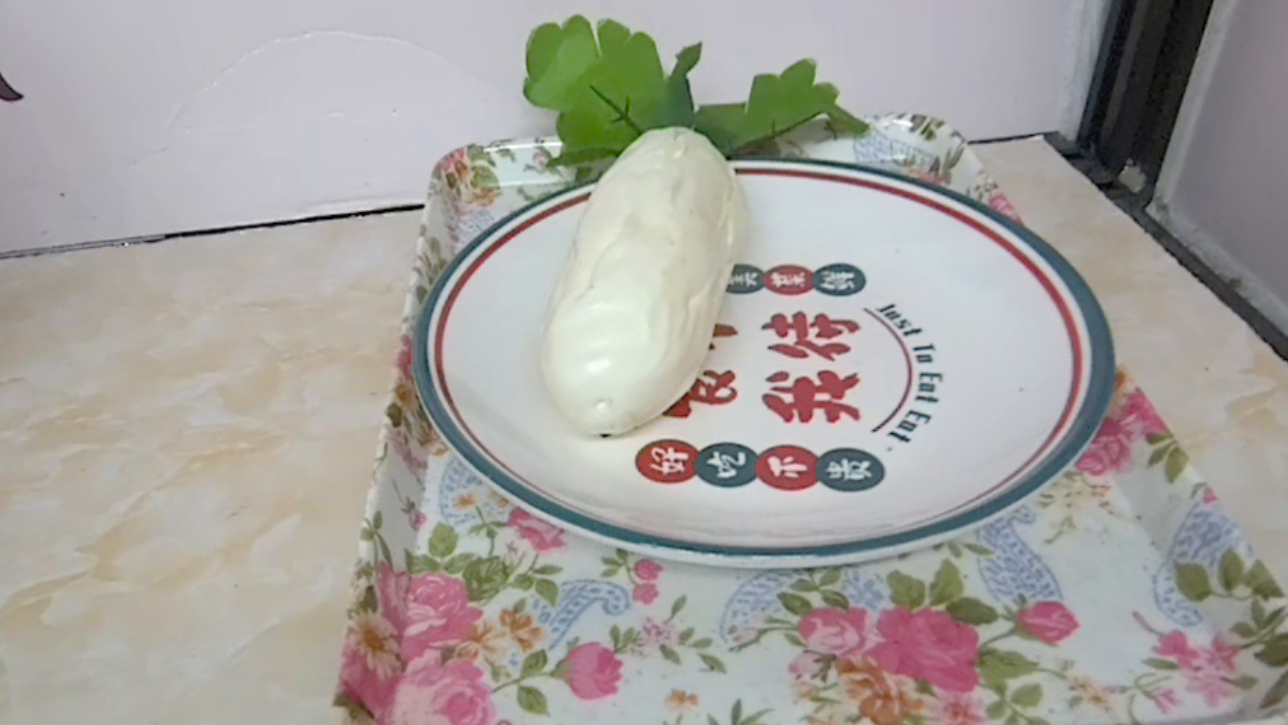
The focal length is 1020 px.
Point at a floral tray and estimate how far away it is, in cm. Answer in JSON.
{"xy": [541, 654], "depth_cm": 25.3}
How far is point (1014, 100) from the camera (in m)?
0.51
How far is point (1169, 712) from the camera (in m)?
0.23
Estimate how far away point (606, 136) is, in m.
0.41
